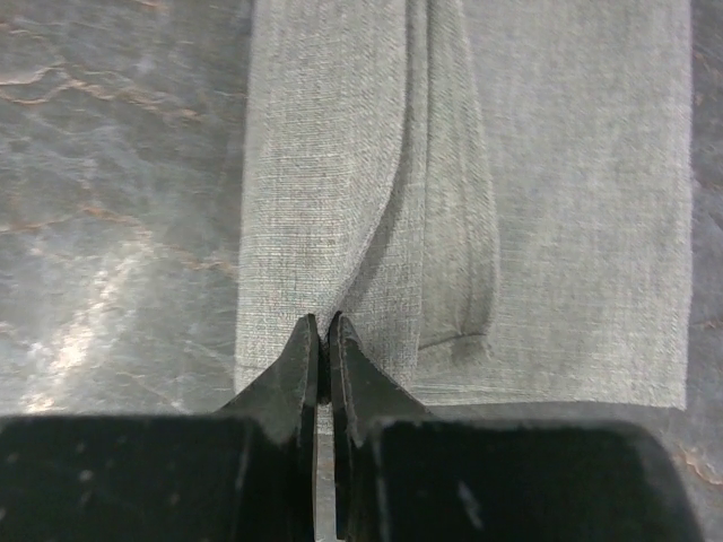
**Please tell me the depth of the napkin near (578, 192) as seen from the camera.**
approx. 206 millimeters

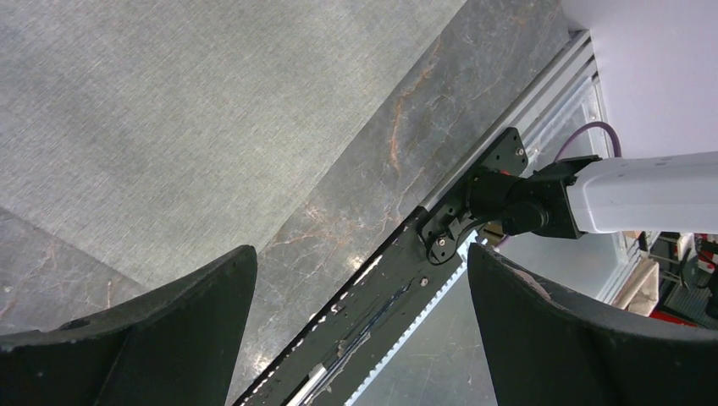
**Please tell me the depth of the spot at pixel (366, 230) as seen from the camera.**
approx. 399 millimeters

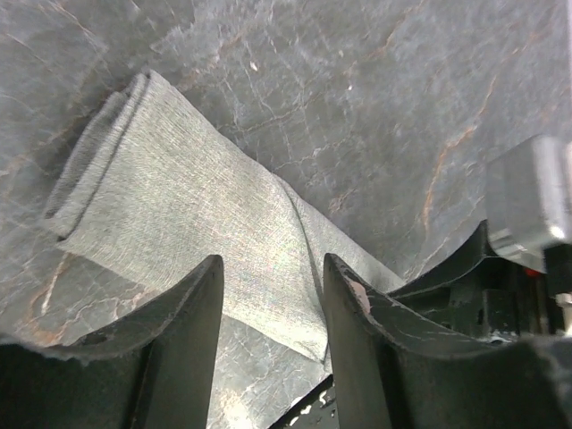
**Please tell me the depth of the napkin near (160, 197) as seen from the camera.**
approx. 177 millimeters

